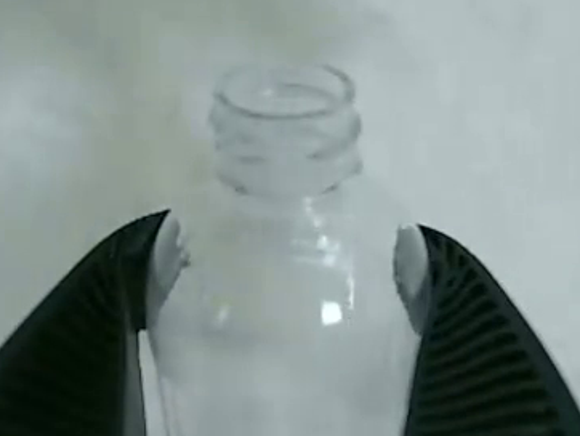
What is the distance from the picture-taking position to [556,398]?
9.1 centimetres

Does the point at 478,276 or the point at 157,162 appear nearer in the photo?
the point at 478,276

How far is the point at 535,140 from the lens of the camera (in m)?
0.16

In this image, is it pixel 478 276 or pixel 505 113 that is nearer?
pixel 478 276

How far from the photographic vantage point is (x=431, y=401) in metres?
0.09

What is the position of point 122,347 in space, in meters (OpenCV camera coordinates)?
(-0.023, 0.018, 0.103)

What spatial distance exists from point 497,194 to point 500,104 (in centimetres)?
2.2

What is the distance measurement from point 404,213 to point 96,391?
0.318 ft

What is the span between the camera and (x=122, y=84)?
0.16 metres

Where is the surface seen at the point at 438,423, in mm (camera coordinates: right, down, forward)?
(18, 24, 88)

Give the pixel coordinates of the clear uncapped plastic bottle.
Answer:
(284, 324)

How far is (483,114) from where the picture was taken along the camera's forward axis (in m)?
0.16

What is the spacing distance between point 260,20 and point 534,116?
64mm

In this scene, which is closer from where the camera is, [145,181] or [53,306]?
[53,306]

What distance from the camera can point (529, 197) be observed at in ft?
0.55

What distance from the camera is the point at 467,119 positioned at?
16.1 cm

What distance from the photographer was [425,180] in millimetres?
168
